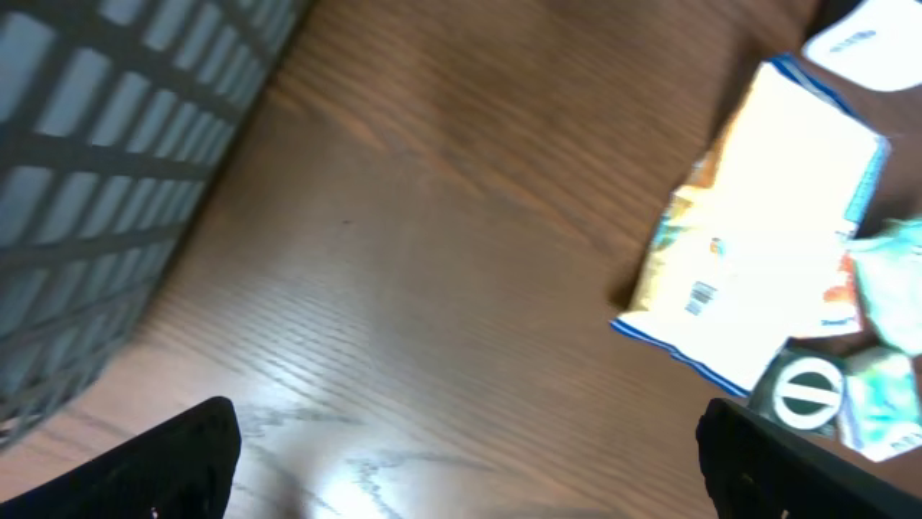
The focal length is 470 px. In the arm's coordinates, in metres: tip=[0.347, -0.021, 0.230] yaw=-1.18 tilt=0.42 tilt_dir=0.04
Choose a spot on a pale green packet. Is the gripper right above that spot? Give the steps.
Pale green packet: at (879, 417)
Spot straight below the gripper: (412, 287)
Offset right in the image ≈ 0.355 m
Offset up in the image ≈ -0.097 m
Image right, in the arm's axes = (cos(yaw), sin(yaw)) = (cos(-1.18), sin(-1.18)) = (0.381, -0.925)
Image up, in the arm's axes = (-sin(yaw), cos(yaw)) = (0.925, 0.381)
Move = offset right × image right + offset up × image up = 0.355 × (0.381, -0.925) + (-0.097) × (0.925, 0.381) = (0.046, -0.365) m
Target = tip + move = (0.347, -0.021) + (0.046, -0.365) = (0.393, -0.386) m
Distance to move = √(0.046² + (-0.365)²) = 0.368 m
Lined up (within 0.02 m)? 0.368 ≥ 0.02, so no
